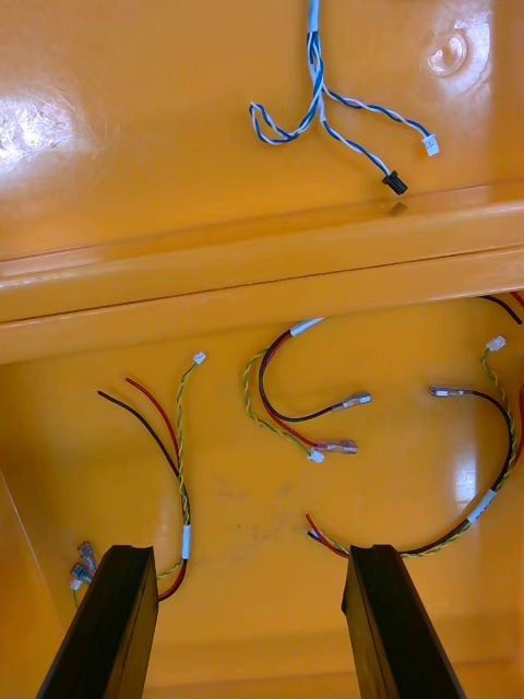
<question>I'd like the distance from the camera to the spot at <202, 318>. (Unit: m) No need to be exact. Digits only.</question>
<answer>0.15</answer>
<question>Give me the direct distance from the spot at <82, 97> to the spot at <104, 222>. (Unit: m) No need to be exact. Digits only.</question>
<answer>0.05</answer>
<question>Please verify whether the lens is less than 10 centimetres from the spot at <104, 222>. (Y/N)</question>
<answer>N</answer>
